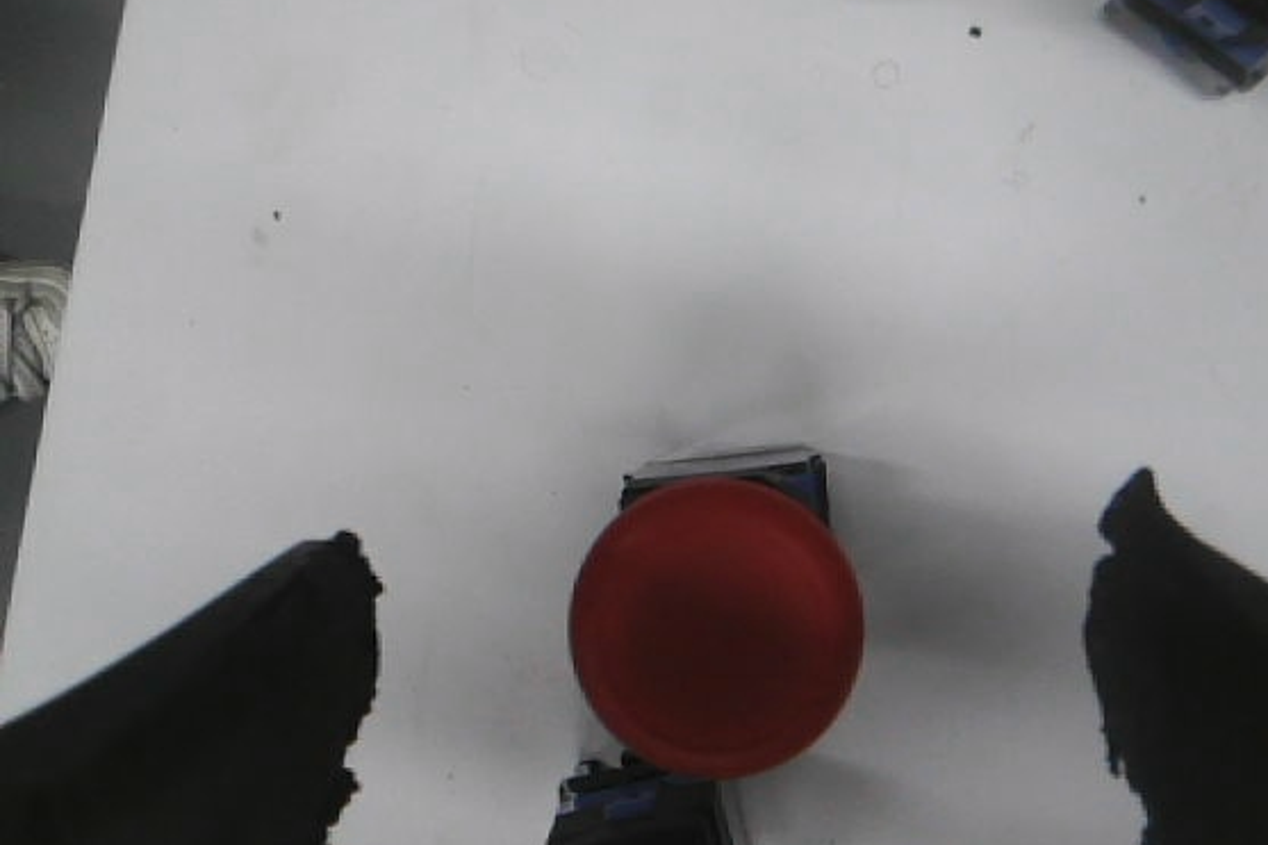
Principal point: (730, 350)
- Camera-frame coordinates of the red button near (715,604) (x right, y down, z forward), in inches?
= [-0.1, 1.3, 5.7]
